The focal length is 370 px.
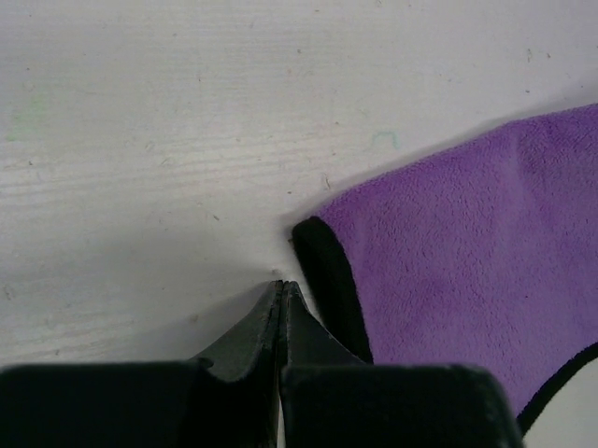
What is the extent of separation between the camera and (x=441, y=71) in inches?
7.10

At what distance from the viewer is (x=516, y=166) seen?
19.4cm

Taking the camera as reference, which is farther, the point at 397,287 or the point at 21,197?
the point at 397,287

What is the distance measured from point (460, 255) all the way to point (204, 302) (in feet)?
0.40

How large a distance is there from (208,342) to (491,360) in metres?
0.14

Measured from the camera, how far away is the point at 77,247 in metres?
0.13

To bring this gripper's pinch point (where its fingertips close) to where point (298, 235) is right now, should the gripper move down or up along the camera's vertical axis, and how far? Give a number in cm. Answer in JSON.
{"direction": "up", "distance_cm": 2.1}

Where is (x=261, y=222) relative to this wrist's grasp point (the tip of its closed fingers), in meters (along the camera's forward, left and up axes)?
(0.002, 0.010, 0.026)

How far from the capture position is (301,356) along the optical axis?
3.03 inches

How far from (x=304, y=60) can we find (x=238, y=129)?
0.140ft

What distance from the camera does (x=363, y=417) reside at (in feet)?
0.10

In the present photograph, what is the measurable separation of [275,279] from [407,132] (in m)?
0.09

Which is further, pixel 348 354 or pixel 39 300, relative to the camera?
pixel 39 300

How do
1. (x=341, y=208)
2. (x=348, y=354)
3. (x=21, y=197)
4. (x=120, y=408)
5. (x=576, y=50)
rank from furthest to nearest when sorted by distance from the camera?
1. (x=576, y=50)
2. (x=341, y=208)
3. (x=21, y=197)
4. (x=348, y=354)
5. (x=120, y=408)

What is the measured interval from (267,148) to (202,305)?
6.8 centimetres

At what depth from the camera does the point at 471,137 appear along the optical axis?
0.19 meters

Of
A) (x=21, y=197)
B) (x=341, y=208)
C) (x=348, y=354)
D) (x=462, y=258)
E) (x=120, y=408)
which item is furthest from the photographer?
(x=462, y=258)

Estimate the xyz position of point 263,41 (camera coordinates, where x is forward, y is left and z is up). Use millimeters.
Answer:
(150, 17, 77)

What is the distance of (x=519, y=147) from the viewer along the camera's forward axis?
0.636 feet

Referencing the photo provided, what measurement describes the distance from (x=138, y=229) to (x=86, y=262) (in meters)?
0.02

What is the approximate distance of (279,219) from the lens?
153 mm

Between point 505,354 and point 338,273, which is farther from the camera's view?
point 505,354

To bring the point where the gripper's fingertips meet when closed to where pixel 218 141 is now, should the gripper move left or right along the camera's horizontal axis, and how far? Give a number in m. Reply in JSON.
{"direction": "left", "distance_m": 0.026}

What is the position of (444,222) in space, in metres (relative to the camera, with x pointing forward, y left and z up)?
(0.177, -0.068, 0.002)

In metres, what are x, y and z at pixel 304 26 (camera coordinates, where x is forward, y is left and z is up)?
(0.155, 0.000, 0.086)

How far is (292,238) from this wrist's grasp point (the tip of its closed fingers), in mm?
21

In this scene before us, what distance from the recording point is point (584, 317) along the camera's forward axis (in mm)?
210
